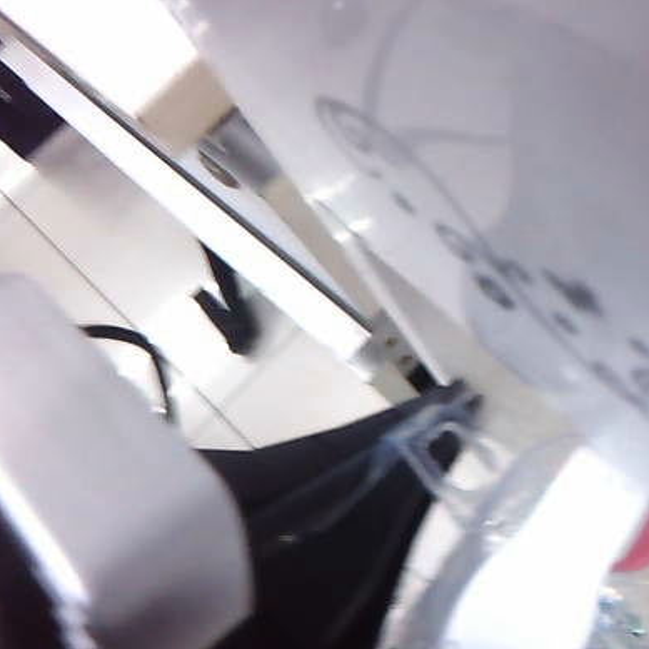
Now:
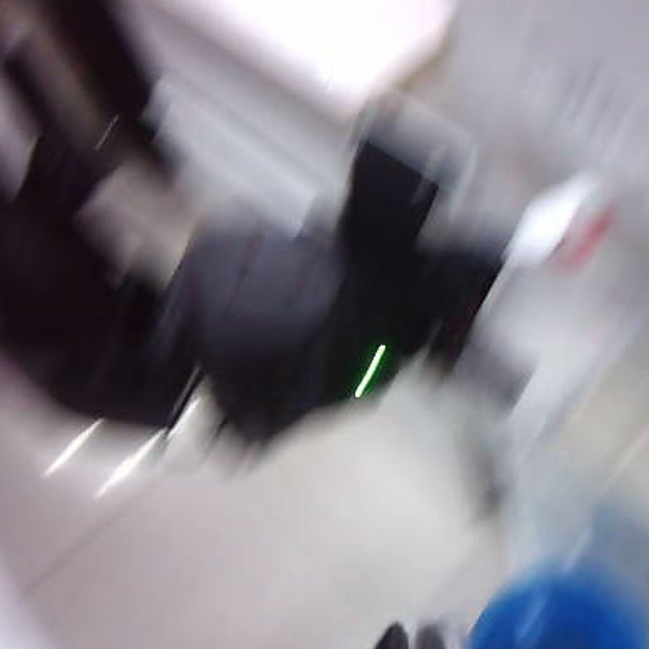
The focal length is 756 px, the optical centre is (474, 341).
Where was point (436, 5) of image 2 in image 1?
out of view
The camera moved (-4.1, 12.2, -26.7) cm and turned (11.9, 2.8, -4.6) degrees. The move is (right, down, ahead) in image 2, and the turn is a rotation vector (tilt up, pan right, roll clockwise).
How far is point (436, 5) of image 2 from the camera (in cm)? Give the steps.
Same point in image 1: out of view, so can't triangulate
Estimated depth ~ 54.7 cm
